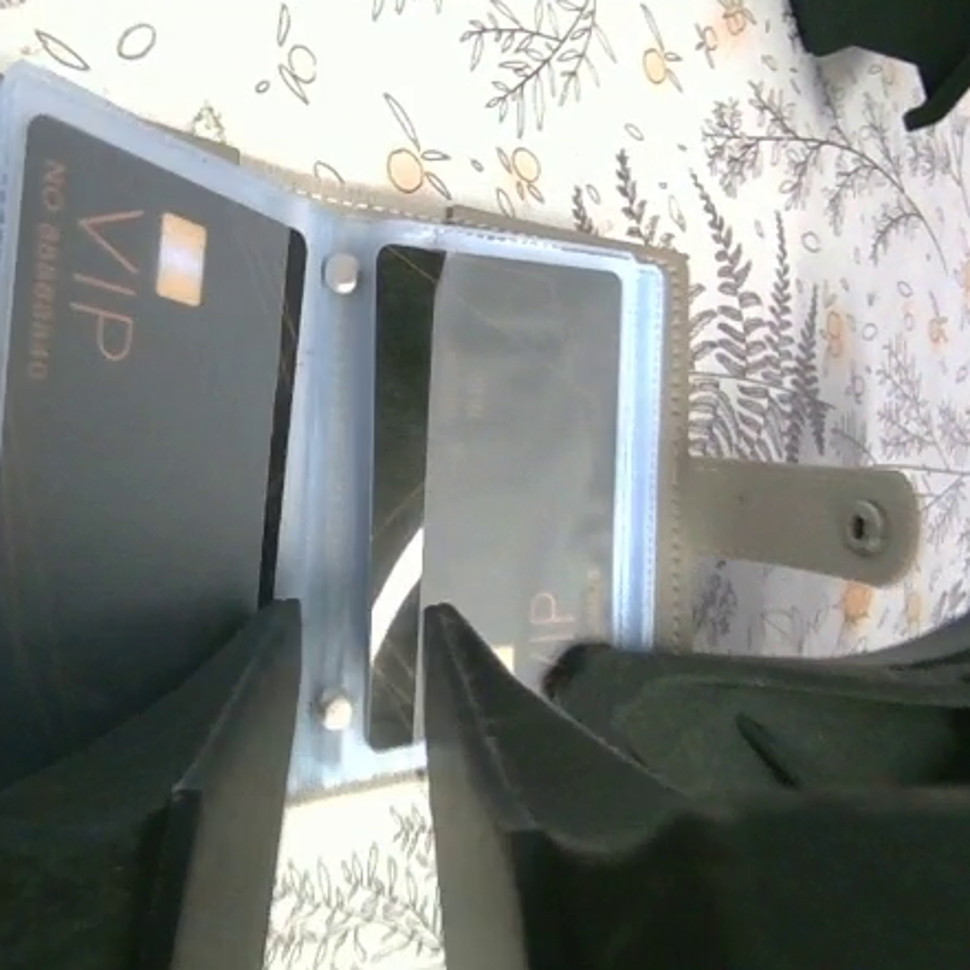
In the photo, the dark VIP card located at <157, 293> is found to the left of the gripper.
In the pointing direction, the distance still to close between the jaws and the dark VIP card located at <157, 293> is 0.021 meters.
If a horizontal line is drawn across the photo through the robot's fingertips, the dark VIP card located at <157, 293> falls above it.
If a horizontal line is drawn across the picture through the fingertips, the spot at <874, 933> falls below it.
